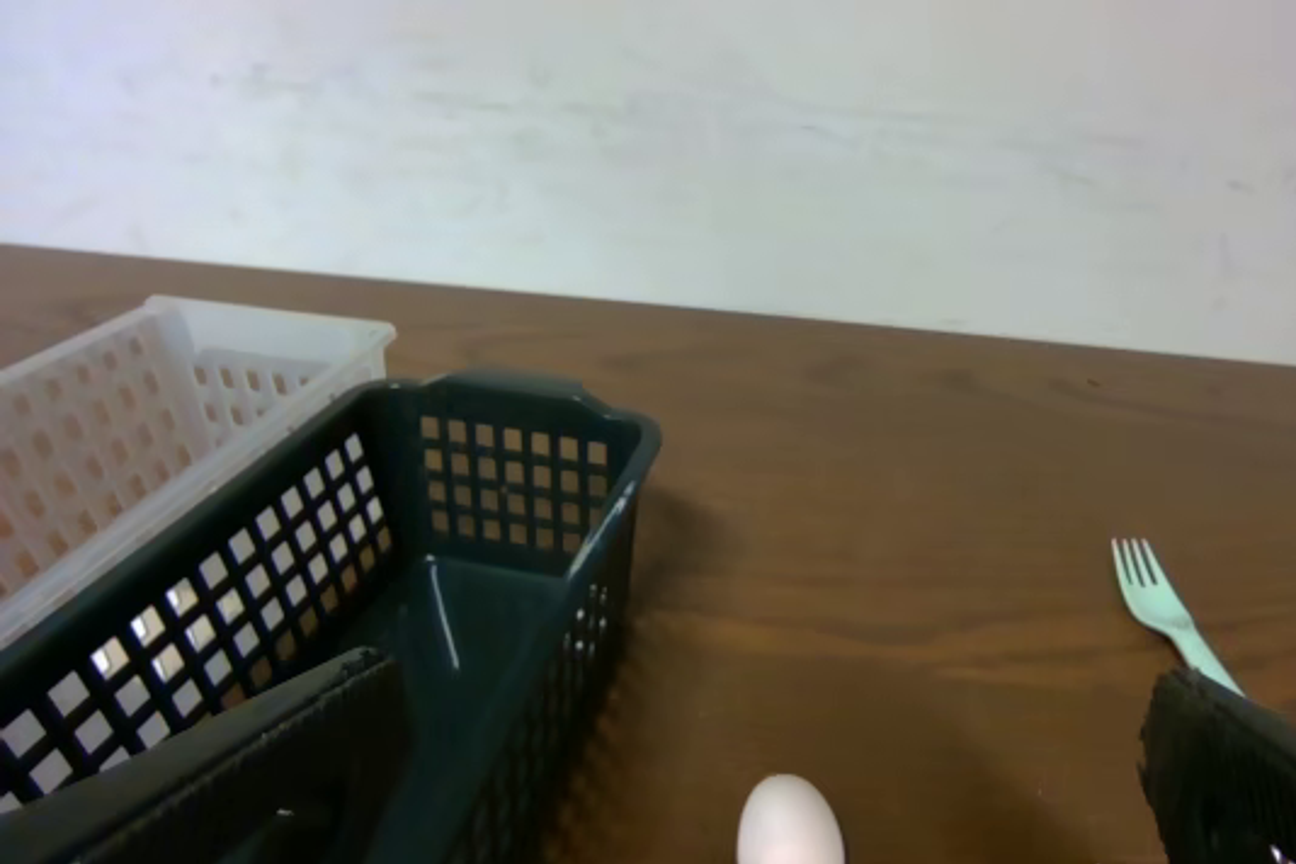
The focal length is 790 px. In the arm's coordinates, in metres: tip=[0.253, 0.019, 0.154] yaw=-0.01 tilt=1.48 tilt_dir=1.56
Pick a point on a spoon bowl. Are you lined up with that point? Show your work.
Spoon bowl: pixel (789, 833)
Where the gripper would land if lowered vertically: below the image
Error right in the image ≈ 0.008 m
Error up in the image ≈ 0.090 m
Image right, in the arm's axes = (cos(yaw), sin(yaw)) = (cos(-0.01), sin(-0.01)) = (1.000, -0.010)
Image up, in the arm's axes = (-sin(yaw), cos(yaw)) = (0.010, 1.000)
Move = error right · image right + error up · image up = 0.008 · (1.000, -0.010) + 0.090 · (0.010, 1.000) = (0.009, 0.090) m
New position = tip + move = (0.253, 0.019) + (0.009, 0.090) = (0.262, 0.109) m
Distance to move = √(0.009² + 0.090²) = 0.090 m
Lined up (within 0.02 m)? 0.090 ≥ 0.02, so no
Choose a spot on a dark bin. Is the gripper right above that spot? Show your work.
Dark bin: pixel (389, 583)
Where the gripper would land if lowered vertically: below the image
Error right in the image ≈ -0.164 m
Error up in the image ≈ 0.193 m
Image right, in the arm's axes = (cos(yaw), sin(yaw)) = (cos(-0.01), sin(-0.01)) = (1.000, -0.010)
Image up, in the arm's axes = (-sin(yaw), cos(yaw)) = (0.010, 1.000)
Move = error right · image right + error up · image up = -0.164 · (1.000, -0.010) + 0.193 · (0.010, 1.000) = (-0.162, 0.195) m
New position = tip + move = (0.253, 0.019) + (-0.162, 0.195) = (0.091, 0.214) m
Distance to move = √((-0.162)² + 0.195²) = 0.254 m
Lined up (within 0.02 m)? 0.254 ≥ 0.02, so no
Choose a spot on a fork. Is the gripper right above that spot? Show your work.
Fork: pixel (1173, 615)
Where the gripper would land if lowered vertically: below the image
Error right in the image ≈ 0.184 m
Error up in the image ≈ 0.205 m
Image right, in the arm's axes = (cos(yaw), sin(yaw)) = (cos(-0.01), sin(-0.01)) = (1.000, -0.010)
Image up, in the arm's axes = (-sin(yaw), cos(yaw)) = (0.010, 1.000)
Move = error right · image right + error up · image up = 0.184 · (1.000, -0.010) + 0.205 · (0.010, 1.000) = (0.186, 0.203) m
New position = tip + move = (0.253, 0.019) + (0.186, 0.203) = (0.439, 0.222) m
Distance to move = √(0.186² + 0.203²) = 0.275 m
Lined up (within 0.02 m)? 0.275 ≥ 0.02, so no
